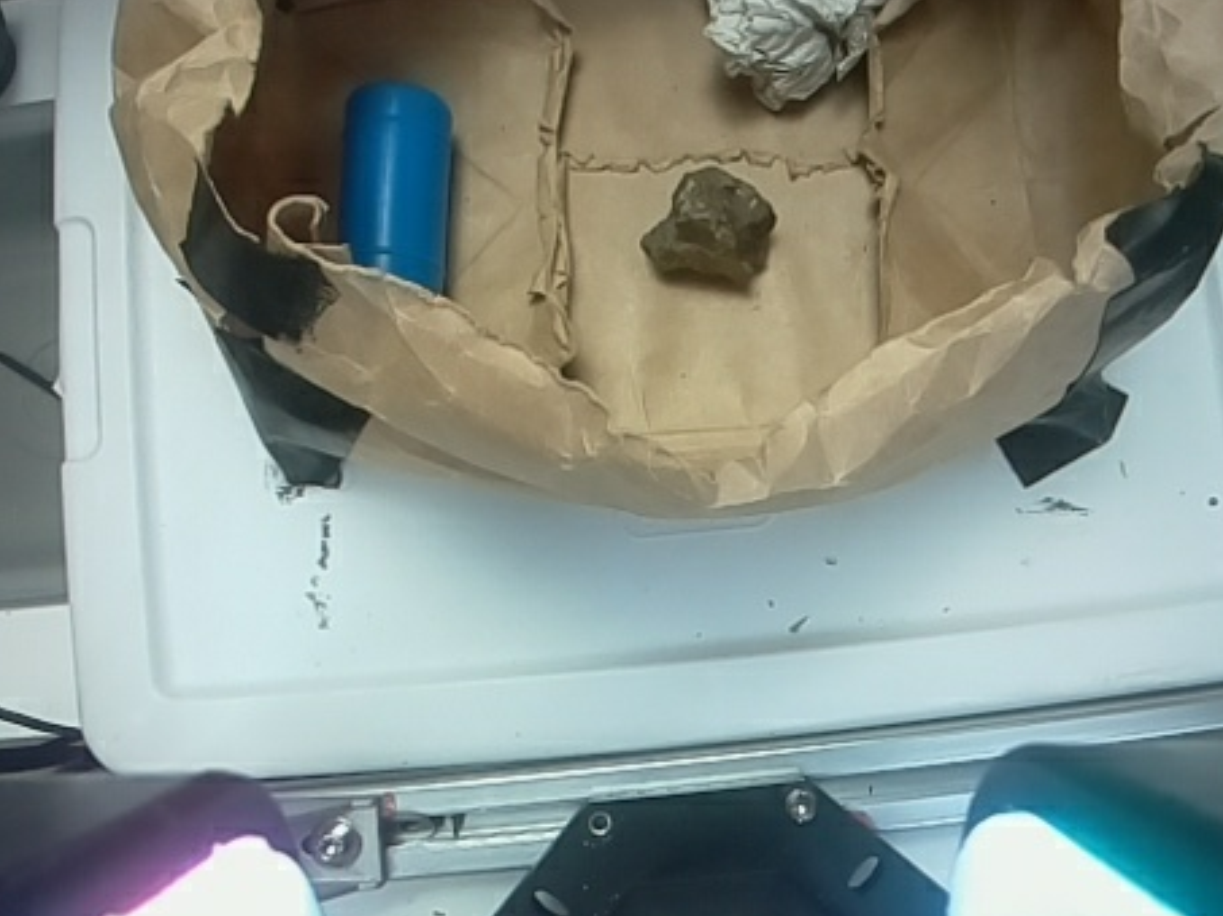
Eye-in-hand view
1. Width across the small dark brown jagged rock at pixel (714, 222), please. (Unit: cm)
About 3.6 centimetres
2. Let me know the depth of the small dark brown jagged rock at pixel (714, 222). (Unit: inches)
About 10.6 inches
